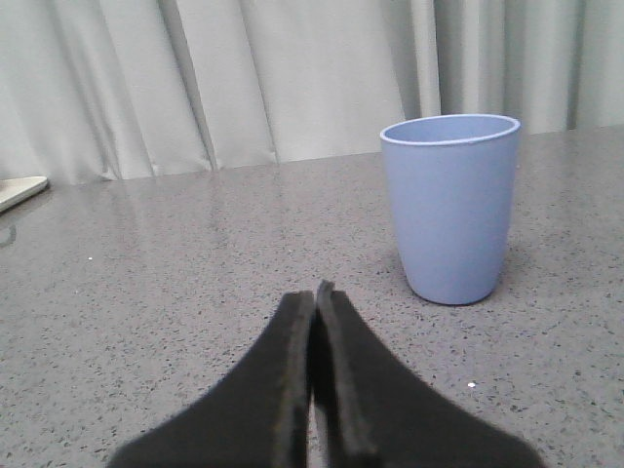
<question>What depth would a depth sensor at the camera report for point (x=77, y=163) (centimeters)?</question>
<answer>68.3 cm</answer>
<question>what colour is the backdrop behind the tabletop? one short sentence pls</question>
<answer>The backdrop is white or pale grey.</answer>
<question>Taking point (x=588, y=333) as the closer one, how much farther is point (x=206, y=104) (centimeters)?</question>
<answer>38.5 cm</answer>
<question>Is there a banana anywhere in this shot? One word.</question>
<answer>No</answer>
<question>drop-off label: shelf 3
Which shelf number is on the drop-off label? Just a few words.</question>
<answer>Shelf 3</answer>
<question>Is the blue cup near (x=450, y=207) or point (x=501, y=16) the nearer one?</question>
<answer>the blue cup near (x=450, y=207)</answer>
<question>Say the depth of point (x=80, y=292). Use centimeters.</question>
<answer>37.7 cm</answer>
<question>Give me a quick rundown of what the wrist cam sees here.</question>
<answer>A speckled grey surface fills most of the view, with an upright cup standing on the right. Pale, pleated material runs along the back, and a light-coloured object is cut off at the left edge. A dark, blurry pointed shape, probably part of the gripper, comes up from the bottom.</answer>
